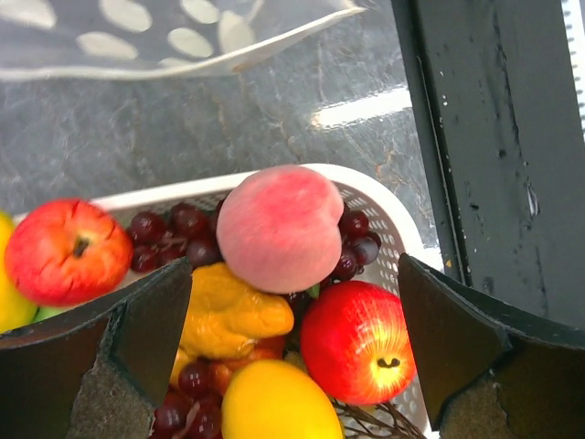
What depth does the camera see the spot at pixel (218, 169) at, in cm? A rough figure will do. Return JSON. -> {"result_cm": 33}
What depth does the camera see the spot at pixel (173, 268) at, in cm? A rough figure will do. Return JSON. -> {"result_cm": 13}
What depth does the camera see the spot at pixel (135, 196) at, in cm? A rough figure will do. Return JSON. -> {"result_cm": 24}
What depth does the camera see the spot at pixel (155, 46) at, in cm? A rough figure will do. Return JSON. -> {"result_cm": 32}
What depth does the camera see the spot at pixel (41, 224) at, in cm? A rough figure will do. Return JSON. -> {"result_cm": 20}
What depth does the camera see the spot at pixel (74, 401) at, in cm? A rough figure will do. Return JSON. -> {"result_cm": 7}
